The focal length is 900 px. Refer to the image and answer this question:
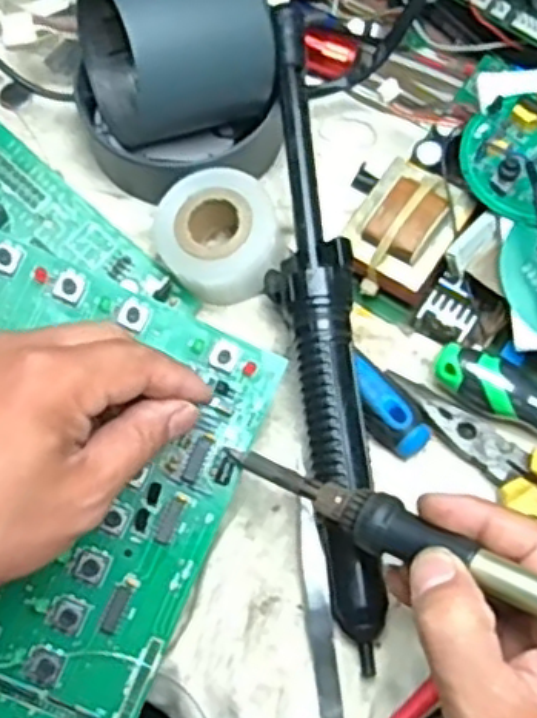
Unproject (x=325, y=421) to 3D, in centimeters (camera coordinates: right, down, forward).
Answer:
(2.5, 2.8, 39.6)

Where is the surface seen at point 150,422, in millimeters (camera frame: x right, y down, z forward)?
(-45, 24, 343)

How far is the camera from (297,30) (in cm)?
44.3

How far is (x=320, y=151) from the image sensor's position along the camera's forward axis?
1.583 feet

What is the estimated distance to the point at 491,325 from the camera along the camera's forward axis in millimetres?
423

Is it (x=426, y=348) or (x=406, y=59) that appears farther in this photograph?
(x=406, y=59)

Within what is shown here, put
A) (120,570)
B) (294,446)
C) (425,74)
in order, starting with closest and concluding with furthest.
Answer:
(120,570) < (294,446) < (425,74)

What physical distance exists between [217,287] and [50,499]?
0.545 ft

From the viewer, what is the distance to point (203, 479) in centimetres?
39.0

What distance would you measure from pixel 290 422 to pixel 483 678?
0.167 metres

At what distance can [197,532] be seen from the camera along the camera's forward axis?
1.270 ft

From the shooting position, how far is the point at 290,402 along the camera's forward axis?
1.416 feet

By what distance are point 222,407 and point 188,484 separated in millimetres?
37

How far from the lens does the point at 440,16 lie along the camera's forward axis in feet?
1.705

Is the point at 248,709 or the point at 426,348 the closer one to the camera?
the point at 248,709

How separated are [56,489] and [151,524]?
0.088 meters

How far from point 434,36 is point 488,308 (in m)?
0.191

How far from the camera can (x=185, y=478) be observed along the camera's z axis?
390 mm

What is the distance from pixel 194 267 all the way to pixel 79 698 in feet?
0.655

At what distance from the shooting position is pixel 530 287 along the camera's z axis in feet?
1.323

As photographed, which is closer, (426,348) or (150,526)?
(150,526)

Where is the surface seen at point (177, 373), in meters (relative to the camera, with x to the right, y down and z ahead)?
(-0.035, 0.006, 0.347)

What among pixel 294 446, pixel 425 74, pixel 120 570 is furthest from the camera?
pixel 425 74
